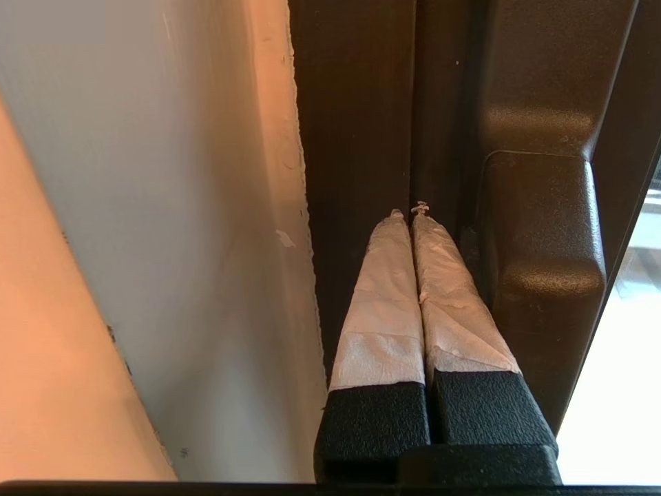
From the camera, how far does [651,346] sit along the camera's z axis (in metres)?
1.22

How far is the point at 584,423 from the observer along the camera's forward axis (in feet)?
3.73

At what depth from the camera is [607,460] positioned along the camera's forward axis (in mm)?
1090

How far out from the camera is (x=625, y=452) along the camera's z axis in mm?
1084

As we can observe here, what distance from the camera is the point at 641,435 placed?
3.648ft

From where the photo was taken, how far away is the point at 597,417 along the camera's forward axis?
1147mm

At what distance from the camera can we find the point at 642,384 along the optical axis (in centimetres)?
117.8

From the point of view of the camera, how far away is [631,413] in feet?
3.76
